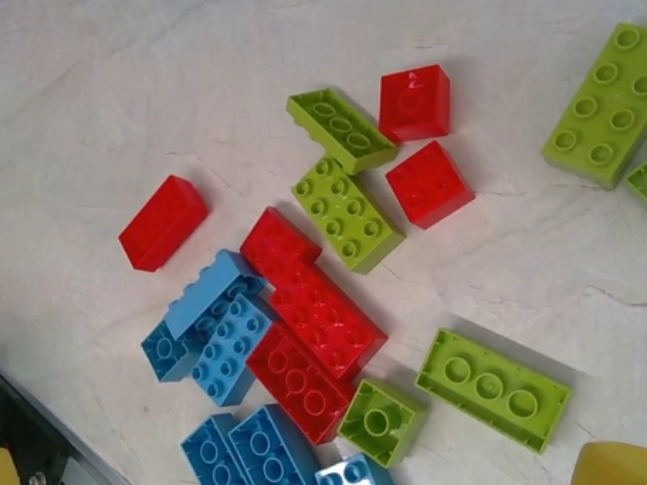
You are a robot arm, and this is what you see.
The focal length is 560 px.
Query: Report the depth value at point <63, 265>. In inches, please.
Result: Somewhere near 17.9 in.
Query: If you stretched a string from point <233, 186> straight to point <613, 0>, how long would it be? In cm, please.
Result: 23.3 cm
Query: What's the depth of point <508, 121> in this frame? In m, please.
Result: Close to 0.289 m.
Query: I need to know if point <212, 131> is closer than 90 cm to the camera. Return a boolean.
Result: True
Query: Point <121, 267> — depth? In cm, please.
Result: Its depth is about 41.7 cm.
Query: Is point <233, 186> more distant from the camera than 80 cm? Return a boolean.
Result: False
